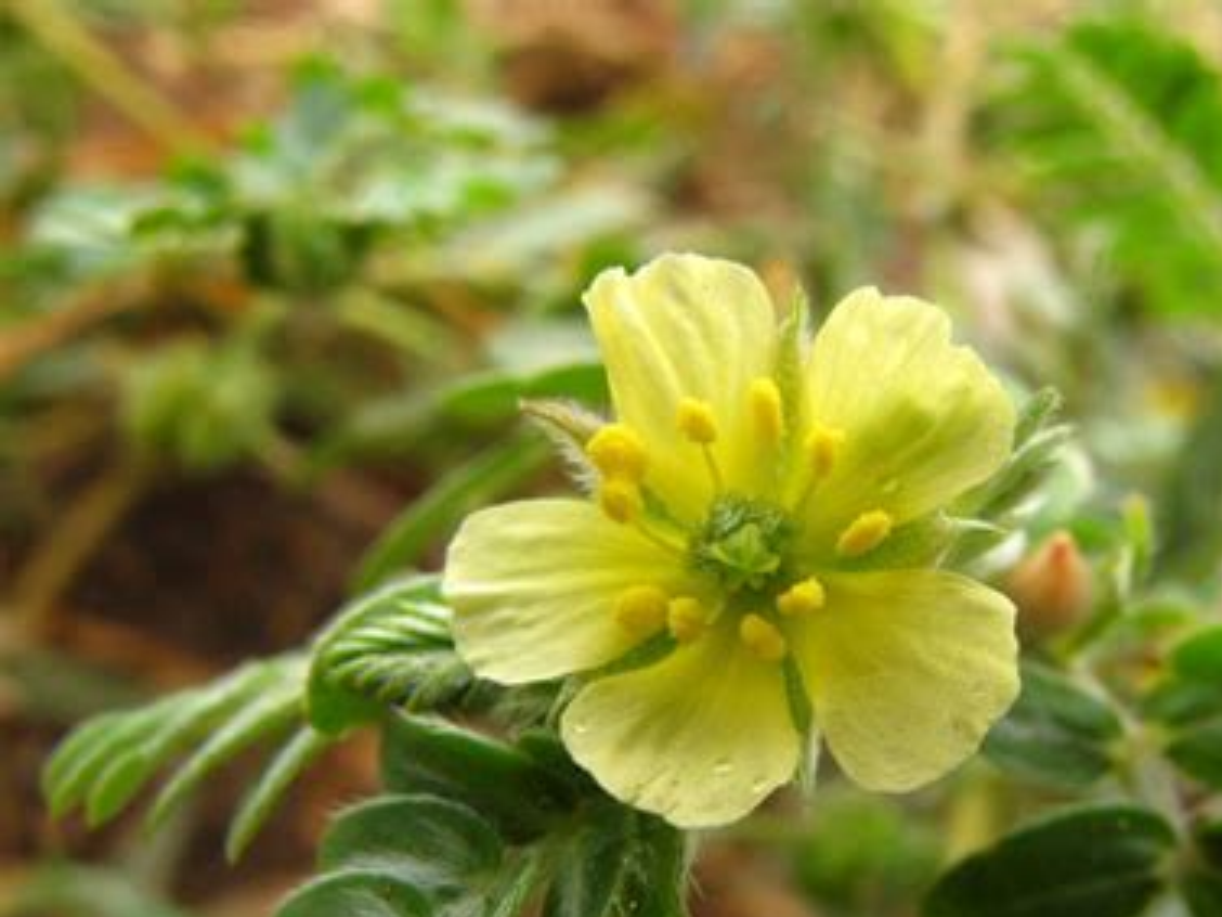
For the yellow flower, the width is 0.5 in.
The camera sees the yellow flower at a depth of 2.4 in.
